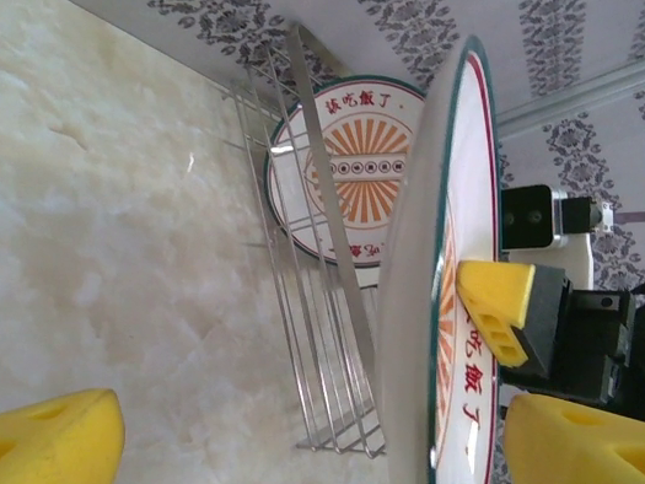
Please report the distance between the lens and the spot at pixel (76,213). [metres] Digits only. 0.30
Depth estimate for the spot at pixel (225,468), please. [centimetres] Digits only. 36
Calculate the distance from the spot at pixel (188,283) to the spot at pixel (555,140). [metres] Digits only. 0.67
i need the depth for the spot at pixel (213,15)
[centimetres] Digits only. 41
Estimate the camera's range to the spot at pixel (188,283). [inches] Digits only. 15
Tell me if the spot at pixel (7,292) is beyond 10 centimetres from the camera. yep
